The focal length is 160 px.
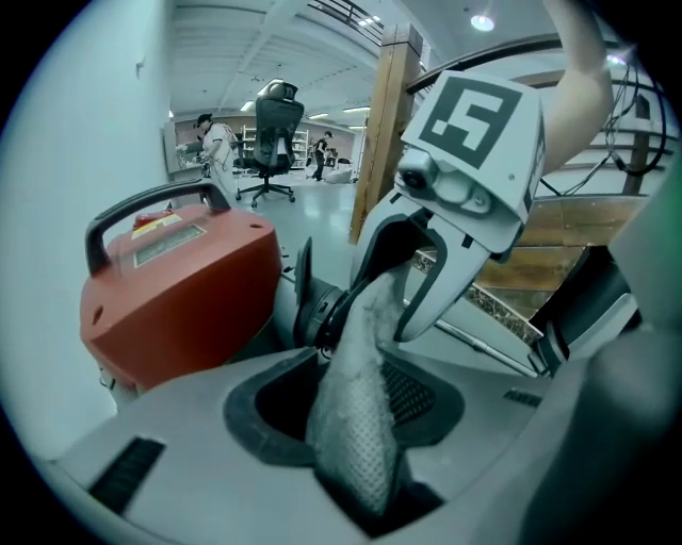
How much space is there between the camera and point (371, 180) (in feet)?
2.520

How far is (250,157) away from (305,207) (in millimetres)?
728

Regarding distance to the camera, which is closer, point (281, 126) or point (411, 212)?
point (411, 212)

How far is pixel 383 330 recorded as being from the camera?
113 millimetres

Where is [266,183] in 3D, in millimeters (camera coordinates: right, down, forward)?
(-805, -968, 1548)

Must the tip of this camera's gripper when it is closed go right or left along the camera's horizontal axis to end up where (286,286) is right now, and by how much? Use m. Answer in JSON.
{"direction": "left", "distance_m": 0.052}

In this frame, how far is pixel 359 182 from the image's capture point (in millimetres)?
818

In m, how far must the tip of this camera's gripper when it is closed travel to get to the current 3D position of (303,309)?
0.045

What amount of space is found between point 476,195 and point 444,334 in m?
0.662

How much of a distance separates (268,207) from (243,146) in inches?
26.29

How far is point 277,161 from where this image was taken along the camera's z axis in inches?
50.90

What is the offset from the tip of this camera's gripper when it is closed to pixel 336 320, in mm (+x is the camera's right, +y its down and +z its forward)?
(-11, -17, 6)

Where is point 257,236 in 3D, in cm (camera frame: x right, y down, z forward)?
(-5.7, -2.4, 10.3)

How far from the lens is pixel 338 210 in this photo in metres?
1.602

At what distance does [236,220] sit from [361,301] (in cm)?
12.7

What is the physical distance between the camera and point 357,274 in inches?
6.23

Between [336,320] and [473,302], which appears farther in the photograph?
[473,302]

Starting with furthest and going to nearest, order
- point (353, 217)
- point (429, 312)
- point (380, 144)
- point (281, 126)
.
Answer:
point (281, 126) → point (353, 217) → point (380, 144) → point (429, 312)

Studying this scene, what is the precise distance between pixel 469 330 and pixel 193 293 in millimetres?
850

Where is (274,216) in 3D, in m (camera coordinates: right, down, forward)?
(-0.559, -0.467, 1.269)

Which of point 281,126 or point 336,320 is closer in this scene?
point 336,320

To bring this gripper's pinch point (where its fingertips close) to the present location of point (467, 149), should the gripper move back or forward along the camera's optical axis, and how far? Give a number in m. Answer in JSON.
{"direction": "back", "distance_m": 0.047}

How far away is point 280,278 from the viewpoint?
0.426 feet

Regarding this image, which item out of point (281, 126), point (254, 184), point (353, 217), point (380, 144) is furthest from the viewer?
point (254, 184)

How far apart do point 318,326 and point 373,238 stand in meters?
0.092

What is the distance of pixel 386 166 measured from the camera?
2.260 ft

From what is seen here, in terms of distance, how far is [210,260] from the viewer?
0.075 m
